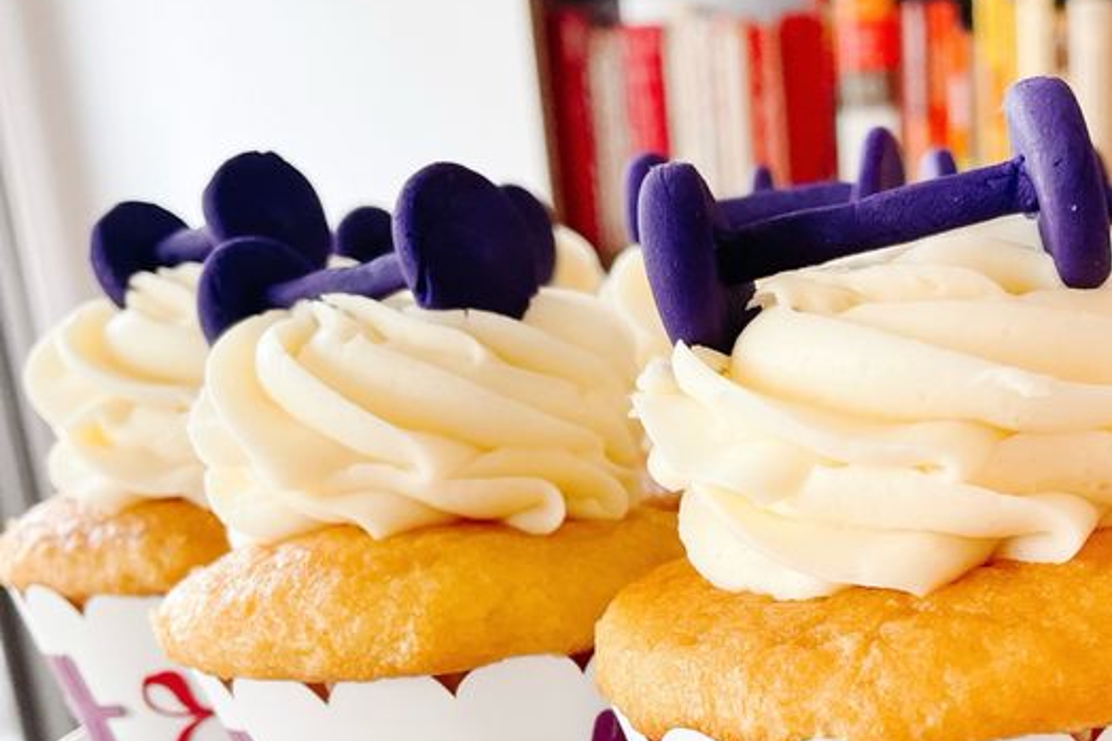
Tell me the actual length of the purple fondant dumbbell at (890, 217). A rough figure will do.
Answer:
Lengthwise, the purple fondant dumbbell at (890, 217) comes in at around 5 cm.
